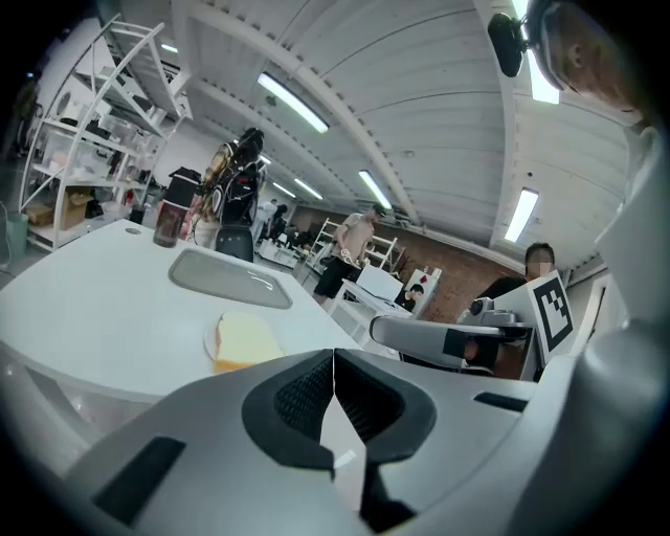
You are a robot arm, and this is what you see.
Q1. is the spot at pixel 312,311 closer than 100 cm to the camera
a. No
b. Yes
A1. b

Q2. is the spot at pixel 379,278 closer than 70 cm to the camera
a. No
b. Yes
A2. a

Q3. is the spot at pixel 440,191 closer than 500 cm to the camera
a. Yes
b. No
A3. a

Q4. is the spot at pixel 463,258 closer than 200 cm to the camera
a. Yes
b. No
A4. b

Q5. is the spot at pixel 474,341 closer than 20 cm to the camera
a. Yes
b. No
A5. a

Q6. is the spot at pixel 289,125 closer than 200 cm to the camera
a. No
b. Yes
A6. a

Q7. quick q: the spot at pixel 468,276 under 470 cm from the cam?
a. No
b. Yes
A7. b

